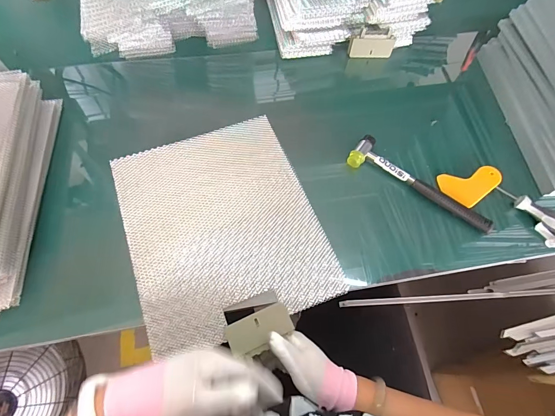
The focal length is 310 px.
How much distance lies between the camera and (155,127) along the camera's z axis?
0.72 metres

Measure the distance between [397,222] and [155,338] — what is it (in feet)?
2.63

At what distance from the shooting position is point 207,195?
497 millimetres

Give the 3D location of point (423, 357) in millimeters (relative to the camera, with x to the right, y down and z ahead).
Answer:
(517, 529, 1103)

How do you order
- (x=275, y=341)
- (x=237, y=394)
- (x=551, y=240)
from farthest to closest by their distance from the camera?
(x=551, y=240) > (x=275, y=341) > (x=237, y=394)

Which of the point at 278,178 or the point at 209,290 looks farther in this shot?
the point at 278,178

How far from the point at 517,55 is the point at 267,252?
56.7 cm

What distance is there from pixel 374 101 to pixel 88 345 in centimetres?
115.0

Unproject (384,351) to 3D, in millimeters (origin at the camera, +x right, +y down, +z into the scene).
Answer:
(211, 282, 612)

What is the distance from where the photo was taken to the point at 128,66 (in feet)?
2.09

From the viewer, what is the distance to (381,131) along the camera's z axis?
0.97 m

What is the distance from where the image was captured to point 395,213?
3.263 feet

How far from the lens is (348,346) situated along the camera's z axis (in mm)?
652

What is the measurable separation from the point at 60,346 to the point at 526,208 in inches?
45.12

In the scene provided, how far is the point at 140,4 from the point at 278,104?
789 mm

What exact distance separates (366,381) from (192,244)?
30.2cm

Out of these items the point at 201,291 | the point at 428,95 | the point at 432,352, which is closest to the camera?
the point at 201,291

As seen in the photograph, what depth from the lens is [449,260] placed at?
2.431 feet

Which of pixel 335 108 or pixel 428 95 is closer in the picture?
pixel 428 95

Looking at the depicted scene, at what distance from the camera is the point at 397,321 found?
1.999ft

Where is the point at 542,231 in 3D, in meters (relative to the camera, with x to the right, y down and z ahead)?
(0.425, 0.038, 0.499)

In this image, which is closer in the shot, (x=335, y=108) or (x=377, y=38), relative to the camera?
(x=377, y=38)

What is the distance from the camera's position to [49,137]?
50.8cm
